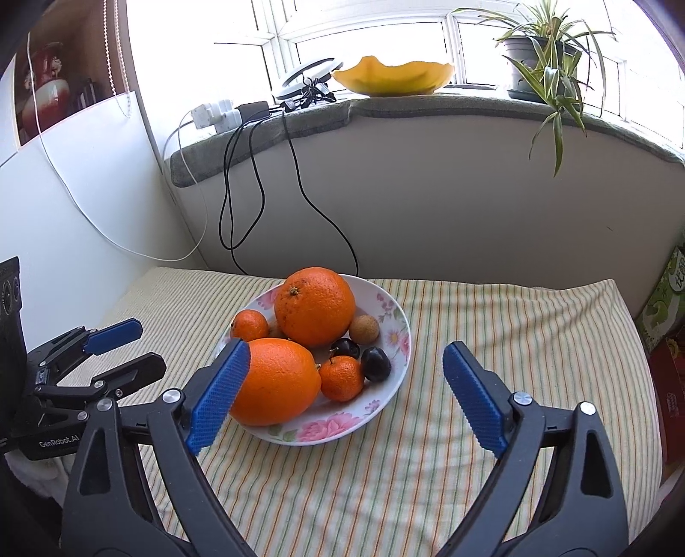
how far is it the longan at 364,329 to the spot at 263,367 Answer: 95 mm
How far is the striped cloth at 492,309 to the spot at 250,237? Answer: 452 mm
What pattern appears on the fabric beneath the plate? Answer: Thin coloured stripes
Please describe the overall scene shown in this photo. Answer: A robot gripper with blue pads is positioned before a covered surface on which a plate of assorted round fruits rests. Behind it, a windowsill holds a yellow bowl, a potted plant and some electrical items with hanging cables. Another gripper-like device is visible at the left edge.
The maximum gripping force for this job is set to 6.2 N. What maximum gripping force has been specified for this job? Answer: 6.2 N
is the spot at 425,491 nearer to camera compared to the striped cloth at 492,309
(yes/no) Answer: yes
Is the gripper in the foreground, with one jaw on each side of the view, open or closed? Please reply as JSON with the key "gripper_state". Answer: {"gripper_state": "open"}
